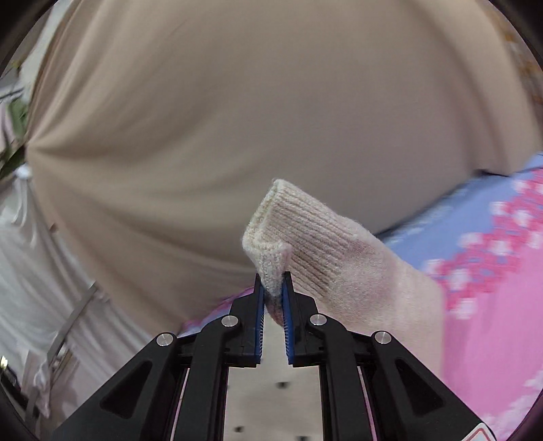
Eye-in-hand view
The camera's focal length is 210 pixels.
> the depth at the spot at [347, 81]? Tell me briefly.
Looking through the camera, the spot at [347, 81] is about 244 millimeters away.
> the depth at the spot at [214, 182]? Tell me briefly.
Looking through the camera, the spot at [214, 182] is about 363 millimeters away.
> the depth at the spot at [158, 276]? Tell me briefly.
Looking through the camera, the spot at [158, 276] is about 658 millimeters away.
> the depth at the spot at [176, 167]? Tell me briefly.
Looking through the camera, the spot at [176, 167] is about 356 millimeters away.
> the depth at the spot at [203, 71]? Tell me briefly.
Looking through the camera, the spot at [203, 71] is about 247 millimeters away.
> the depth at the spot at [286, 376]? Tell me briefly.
Looking through the camera, the spot at [286, 376] is about 323 millimeters away.
